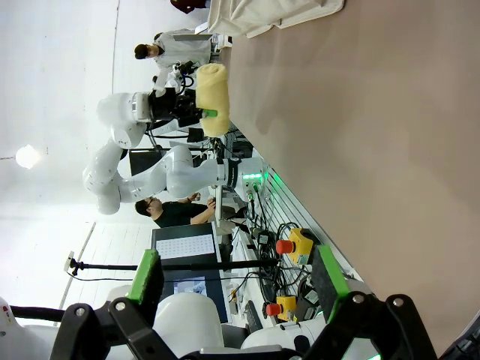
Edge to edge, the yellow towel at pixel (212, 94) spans 3.4 inches.
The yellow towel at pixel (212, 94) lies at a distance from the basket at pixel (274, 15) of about 11.8 inches.
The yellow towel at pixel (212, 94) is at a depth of 26.3 inches.
